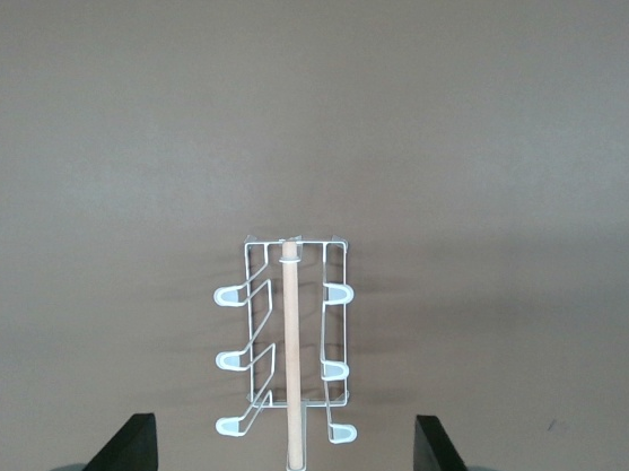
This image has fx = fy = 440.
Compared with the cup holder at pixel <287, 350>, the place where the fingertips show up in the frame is lower.
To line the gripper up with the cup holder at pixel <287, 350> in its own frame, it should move 0.01 metres left and 0.03 metres down.
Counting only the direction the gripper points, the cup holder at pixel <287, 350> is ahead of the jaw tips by 0.26 metres.
